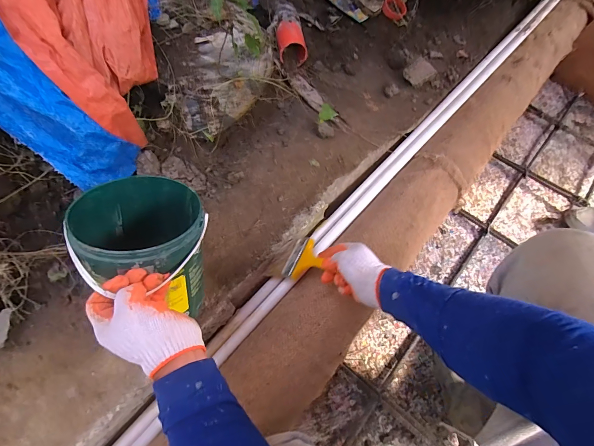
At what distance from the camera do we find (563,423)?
0.249 m

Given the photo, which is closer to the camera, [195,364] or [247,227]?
[195,364]

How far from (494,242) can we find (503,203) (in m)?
0.147

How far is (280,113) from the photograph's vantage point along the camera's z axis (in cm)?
82.3

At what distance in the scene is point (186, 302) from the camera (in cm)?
49.7

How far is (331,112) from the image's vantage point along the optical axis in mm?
732

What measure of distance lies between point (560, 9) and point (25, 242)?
64.79 inches

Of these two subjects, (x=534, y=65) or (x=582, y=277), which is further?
(x=534, y=65)

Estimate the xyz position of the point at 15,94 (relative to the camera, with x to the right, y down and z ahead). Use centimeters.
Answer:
(-44.0, -20.1, 49.1)

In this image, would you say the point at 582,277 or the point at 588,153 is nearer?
the point at 582,277

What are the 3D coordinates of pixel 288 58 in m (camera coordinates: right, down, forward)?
(-0.024, -0.438, 0.836)

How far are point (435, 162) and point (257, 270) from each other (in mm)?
505

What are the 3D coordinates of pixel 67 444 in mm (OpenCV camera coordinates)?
(-365, 352, 500)

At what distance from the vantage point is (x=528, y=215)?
976 millimetres

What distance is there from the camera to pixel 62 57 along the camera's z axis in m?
0.494

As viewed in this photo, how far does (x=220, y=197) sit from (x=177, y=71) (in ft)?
0.884

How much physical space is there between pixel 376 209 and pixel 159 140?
522mm

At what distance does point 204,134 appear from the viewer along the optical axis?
70.8 cm

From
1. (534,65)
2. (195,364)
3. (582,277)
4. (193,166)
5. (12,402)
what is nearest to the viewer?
(195,364)

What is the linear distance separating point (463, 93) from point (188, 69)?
759mm

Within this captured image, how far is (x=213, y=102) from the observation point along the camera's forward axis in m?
0.676

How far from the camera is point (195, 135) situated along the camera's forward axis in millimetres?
711

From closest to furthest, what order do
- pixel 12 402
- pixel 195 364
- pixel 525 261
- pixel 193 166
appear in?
pixel 195 364, pixel 525 261, pixel 12 402, pixel 193 166
